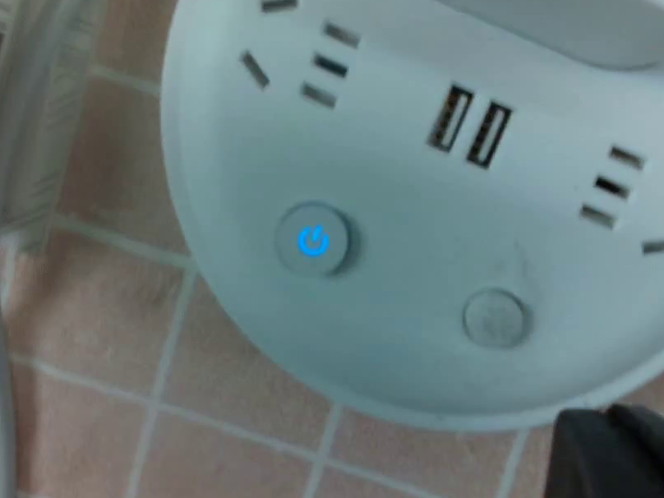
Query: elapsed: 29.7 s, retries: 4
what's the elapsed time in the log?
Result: 29.7 s elapsed
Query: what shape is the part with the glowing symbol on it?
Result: It's round, like a small disc.
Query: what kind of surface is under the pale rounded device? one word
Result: Tile
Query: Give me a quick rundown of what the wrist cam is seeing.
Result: A pale, rounded plastic device with a power symbol lit in blue, a second round button-like feature and several slots fills most of the view. It's over a brownish tiled surface with light grout lines. Something clear and plastic-looking is at the left edge, and a dark object pokes in at the bottom right.
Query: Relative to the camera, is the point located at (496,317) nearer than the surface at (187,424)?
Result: yes
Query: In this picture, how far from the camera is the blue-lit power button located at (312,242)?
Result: 163 mm
